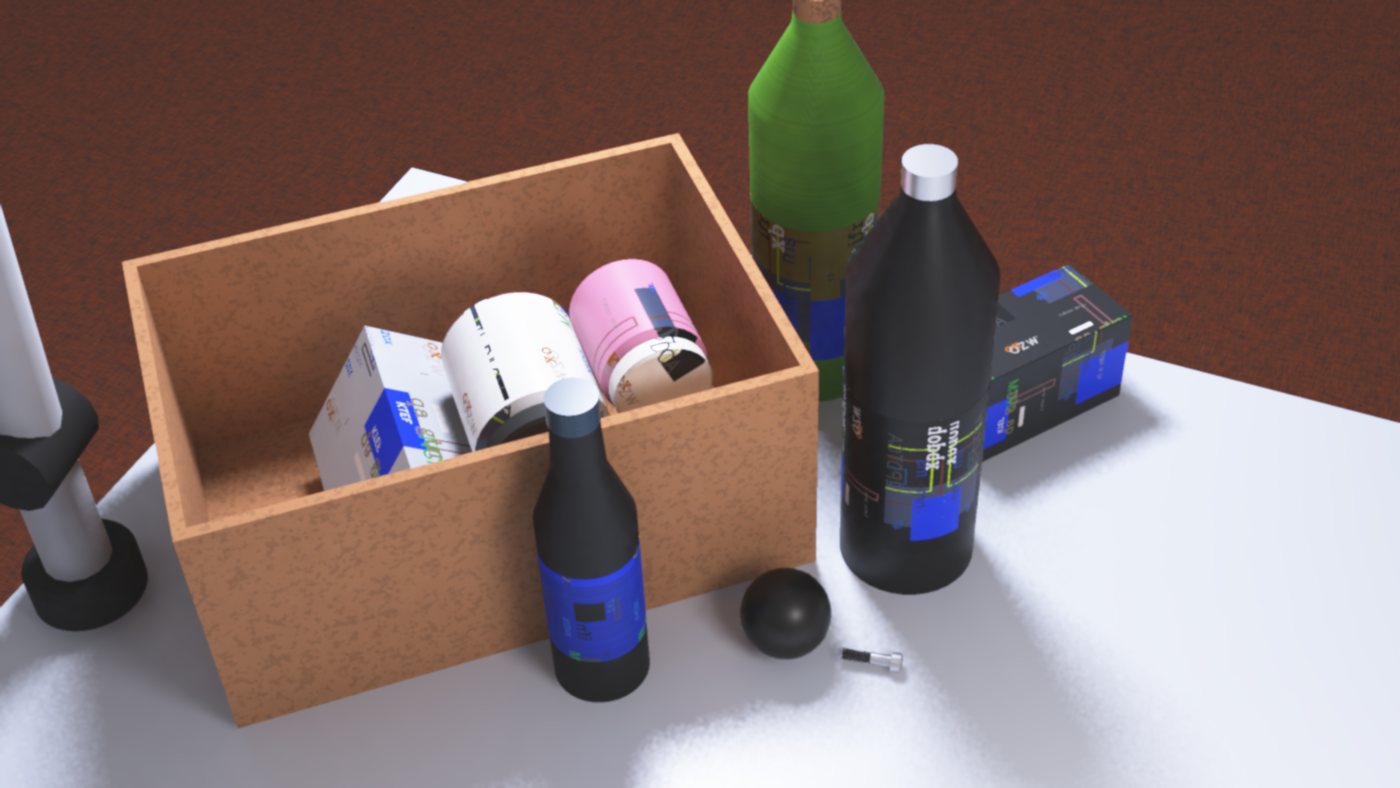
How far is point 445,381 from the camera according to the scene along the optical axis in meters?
1.197

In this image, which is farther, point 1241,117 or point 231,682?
point 1241,117

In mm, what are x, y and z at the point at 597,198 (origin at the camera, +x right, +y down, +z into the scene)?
(-71, -135, 1262)

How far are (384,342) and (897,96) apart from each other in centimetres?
171.1

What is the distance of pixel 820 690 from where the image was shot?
1.119 m

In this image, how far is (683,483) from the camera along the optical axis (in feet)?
3.621

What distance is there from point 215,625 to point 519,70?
1926 millimetres

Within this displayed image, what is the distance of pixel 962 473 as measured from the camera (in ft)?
3.636

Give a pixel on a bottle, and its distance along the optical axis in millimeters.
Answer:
[589,554], 1025 millimeters

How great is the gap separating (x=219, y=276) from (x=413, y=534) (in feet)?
0.862

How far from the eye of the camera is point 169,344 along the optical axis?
4.010 feet

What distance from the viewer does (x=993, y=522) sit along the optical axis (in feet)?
3.985

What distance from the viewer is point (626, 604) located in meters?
1.067

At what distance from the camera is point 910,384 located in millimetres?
1046

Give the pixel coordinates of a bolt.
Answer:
(875, 658)

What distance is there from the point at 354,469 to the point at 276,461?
0.423 ft

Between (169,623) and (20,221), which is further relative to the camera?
(20,221)

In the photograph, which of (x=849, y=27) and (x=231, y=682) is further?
(x=849, y=27)

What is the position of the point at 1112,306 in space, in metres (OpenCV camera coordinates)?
(0.284, -0.060, 1.252)
